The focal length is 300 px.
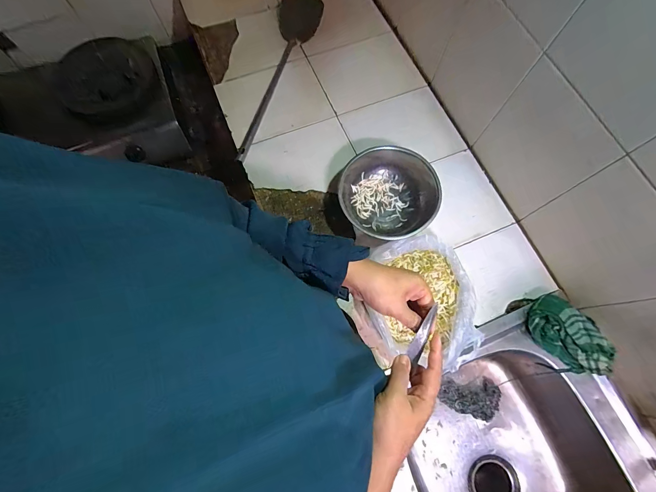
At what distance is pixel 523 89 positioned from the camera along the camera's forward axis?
1.619 feet

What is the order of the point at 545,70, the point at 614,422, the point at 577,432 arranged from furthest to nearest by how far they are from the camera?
the point at 577,432 → the point at 614,422 → the point at 545,70

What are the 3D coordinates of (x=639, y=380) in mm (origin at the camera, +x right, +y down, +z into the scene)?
(528, 227, 503)

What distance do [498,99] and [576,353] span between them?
0.477 metres

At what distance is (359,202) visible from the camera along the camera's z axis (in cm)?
63.4

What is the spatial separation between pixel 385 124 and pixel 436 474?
849mm

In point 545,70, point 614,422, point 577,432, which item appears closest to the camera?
point 545,70

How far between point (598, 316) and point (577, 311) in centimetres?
3.0

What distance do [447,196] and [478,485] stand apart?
630mm

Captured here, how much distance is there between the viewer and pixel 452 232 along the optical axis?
0.619m

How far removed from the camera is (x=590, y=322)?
547mm

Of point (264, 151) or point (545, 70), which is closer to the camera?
point (545, 70)

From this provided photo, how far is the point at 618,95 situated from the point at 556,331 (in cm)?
40.0

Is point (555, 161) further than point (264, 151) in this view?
No

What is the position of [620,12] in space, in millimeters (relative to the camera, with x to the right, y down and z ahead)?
(394, -313, 399)

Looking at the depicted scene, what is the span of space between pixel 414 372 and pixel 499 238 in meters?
0.391

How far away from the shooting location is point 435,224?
2.016ft

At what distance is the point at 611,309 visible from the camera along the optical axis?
52.2 cm

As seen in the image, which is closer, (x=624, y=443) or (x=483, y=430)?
(x=624, y=443)

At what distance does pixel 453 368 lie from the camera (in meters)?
0.501

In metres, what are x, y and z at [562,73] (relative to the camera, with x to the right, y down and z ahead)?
(0.365, -0.269, 0.462)

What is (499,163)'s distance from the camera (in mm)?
582

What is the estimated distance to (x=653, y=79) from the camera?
0.437 metres
